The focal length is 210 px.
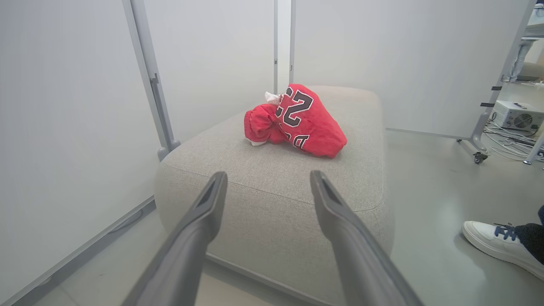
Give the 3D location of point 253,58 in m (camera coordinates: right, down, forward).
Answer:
(-0.105, -0.547, 1.287)

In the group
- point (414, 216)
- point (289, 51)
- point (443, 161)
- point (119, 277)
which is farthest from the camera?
point (289, 51)

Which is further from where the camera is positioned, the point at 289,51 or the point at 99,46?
the point at 289,51

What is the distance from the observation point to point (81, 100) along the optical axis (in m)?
0.522

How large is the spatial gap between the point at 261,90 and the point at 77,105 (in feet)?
3.588

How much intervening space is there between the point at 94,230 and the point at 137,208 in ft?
0.480

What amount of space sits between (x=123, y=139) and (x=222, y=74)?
56.3 cm

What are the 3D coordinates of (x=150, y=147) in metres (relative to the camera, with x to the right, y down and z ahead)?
(-0.430, -0.001, 0.747)

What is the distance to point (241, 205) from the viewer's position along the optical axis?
0.399 metres

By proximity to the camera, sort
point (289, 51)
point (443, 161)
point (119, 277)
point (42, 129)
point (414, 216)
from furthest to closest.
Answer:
point (289, 51) > point (443, 161) > point (414, 216) > point (119, 277) > point (42, 129)

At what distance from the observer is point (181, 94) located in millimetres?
832

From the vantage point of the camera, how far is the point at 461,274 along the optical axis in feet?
1.792

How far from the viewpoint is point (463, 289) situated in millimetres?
511

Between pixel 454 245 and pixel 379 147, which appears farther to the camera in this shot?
pixel 454 245

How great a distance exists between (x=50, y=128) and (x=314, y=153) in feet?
2.019

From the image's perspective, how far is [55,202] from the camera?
50.9cm

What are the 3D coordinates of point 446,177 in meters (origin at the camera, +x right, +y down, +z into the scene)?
(0.805, 0.138, 0.933)

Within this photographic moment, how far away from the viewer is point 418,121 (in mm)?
1199

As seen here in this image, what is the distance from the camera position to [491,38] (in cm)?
91.0

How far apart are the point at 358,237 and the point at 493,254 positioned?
0.868 m

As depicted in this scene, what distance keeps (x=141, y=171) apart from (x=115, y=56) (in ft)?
1.240

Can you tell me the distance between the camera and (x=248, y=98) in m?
1.340
